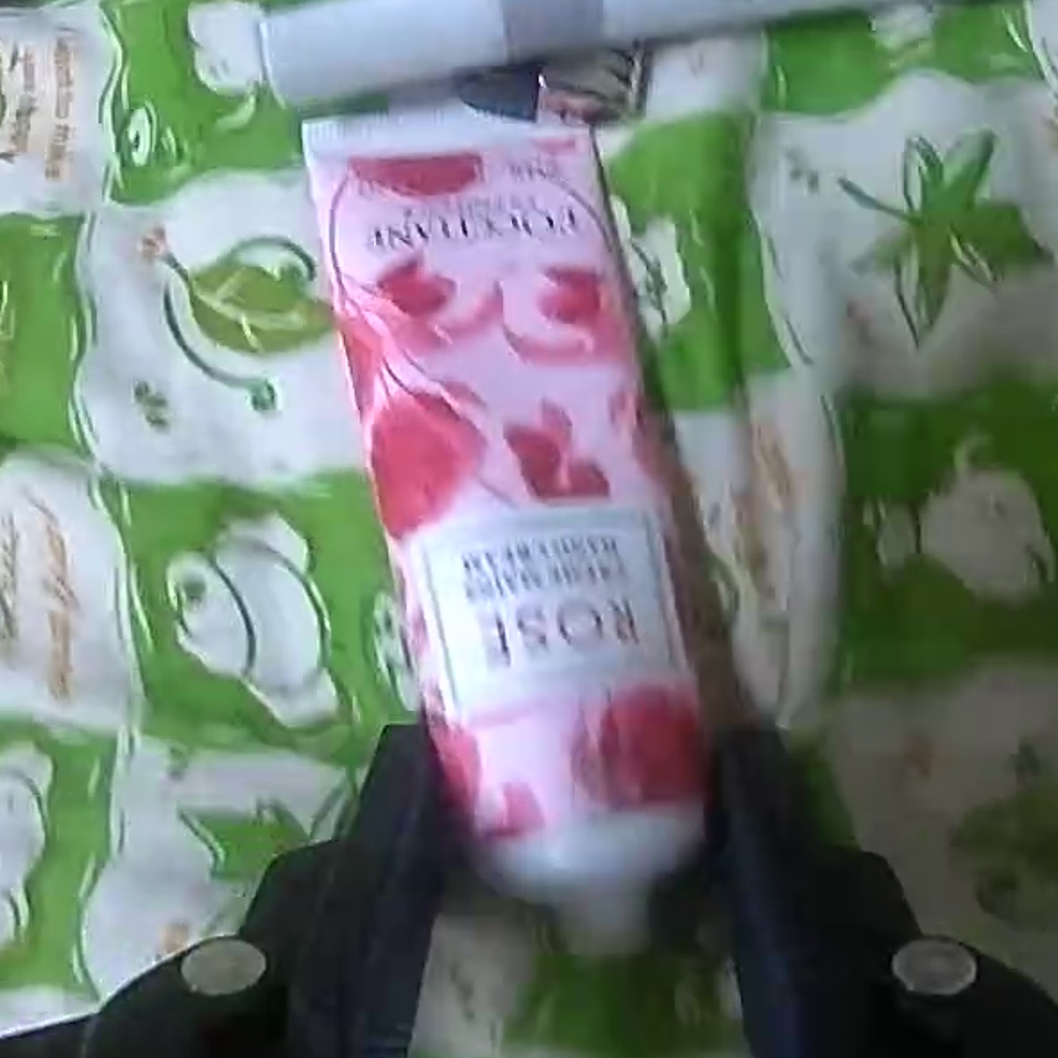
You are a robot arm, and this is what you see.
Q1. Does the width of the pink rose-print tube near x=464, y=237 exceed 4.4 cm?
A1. No.

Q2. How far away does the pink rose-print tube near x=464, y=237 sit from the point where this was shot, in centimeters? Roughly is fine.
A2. Close to 13 cm.

